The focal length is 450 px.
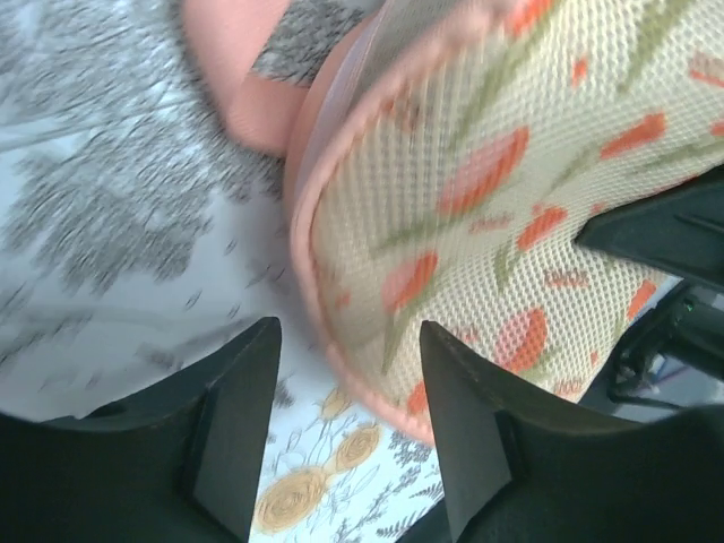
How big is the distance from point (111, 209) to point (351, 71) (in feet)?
0.24

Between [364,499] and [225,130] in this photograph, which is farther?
[364,499]

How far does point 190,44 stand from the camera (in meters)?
0.11

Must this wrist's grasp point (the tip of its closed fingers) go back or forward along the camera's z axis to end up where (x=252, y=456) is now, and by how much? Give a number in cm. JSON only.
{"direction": "back", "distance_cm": 3.6}

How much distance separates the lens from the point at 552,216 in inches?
6.53

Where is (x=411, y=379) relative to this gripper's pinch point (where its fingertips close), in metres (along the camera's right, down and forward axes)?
(0.023, 0.021, 0.018)

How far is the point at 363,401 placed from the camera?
164 millimetres

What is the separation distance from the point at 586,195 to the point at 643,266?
0.185ft

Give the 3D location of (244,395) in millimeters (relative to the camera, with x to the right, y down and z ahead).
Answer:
(-26, 28, 105)

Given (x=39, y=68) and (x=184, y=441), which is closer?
(x=184, y=441)

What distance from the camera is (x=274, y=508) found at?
0.21 meters

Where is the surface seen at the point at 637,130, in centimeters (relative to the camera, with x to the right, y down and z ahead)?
(8.6, -4.4, 13.3)

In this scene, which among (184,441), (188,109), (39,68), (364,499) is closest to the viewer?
(184,441)

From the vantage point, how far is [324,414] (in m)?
0.20

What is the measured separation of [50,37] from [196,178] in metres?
0.04

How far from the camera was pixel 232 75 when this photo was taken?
116 mm

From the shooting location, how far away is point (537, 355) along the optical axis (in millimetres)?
180

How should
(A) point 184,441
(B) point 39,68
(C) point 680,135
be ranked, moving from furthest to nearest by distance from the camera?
1. (C) point 680,135
2. (B) point 39,68
3. (A) point 184,441

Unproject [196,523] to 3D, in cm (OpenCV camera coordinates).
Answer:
(-2.7, 4.2, 7.5)

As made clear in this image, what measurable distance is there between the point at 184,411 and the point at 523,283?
141mm

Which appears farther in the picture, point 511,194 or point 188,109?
point 511,194

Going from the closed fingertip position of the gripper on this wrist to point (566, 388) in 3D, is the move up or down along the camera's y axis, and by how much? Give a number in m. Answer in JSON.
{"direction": "down", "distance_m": 0.030}

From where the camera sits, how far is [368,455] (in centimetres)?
23.7

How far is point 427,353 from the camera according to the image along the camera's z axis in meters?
0.14

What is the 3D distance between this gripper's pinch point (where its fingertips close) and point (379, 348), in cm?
1.6

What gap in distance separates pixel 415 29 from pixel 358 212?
1.88 inches

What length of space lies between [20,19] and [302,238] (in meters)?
0.08
